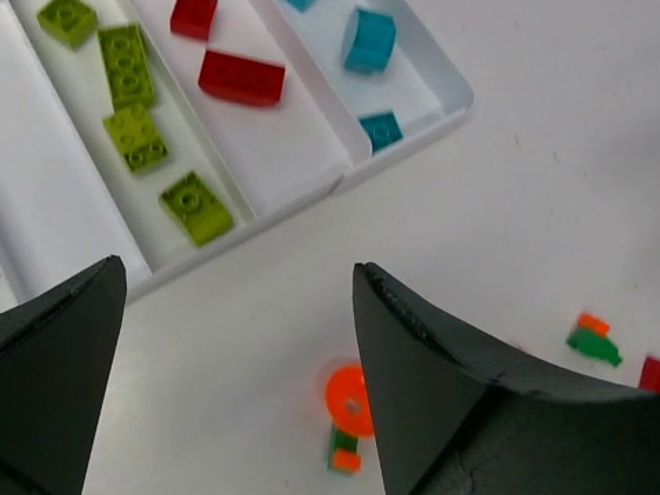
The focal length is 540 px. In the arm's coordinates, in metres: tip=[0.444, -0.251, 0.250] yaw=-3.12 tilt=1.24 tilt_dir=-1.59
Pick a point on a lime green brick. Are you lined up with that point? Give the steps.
Lime green brick: at (192, 203)
Where the gripper would land if lowered vertically: (205, 349)
Gap right in the picture ≈ -0.015 m
Gap up in the picture ≈ 0.098 m
Picture right, in the arm's axes = (cos(yaw), sin(yaw)) = (cos(-3.12), sin(-3.12)) = (-1.000, -0.022)
Picture up, in the arm's axes = (-sin(yaw), cos(yaw)) = (0.022, -1.000)
Move = gap right × picture right + gap up × picture up = -0.015 × (-1.000, -0.022) + 0.098 × (0.022, -1.000) = (0.017, -0.098) m
Goal = tip + move = (0.444, -0.251) + (0.017, -0.098) = (0.461, -0.349) m
Length of the move = √(0.017² + (-0.098)²) = 0.099 m
Lined up (within 0.02 m)? 0.099 ≥ 0.02, so no
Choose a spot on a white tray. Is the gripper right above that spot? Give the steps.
White tray: at (7, 155)
Where the gripper would land if lowered vertically: (205, 349)
Gap right in the picture ≈ -0.150 m
Gap up in the picture ≈ 0.132 m
Picture right, in the arm's axes = (cos(yaw), sin(yaw)) = (cos(-3.12), sin(-3.12)) = (-1.000, -0.022)
Picture up, in the arm's axes = (-sin(yaw), cos(yaw)) = (0.022, -1.000)
Move = gap right × picture right + gap up × picture up = -0.150 × (-1.000, -0.022) + 0.132 × (0.022, -1.000) = (0.153, -0.129) m
Goal = tip + move = (0.444, -0.251) + (0.153, -0.129) = (0.597, -0.380) m
Length of the move = √(0.153² + (-0.129)²) = 0.200 m
Lined up (within 0.02 m)? 0.200 ≥ 0.02, so no
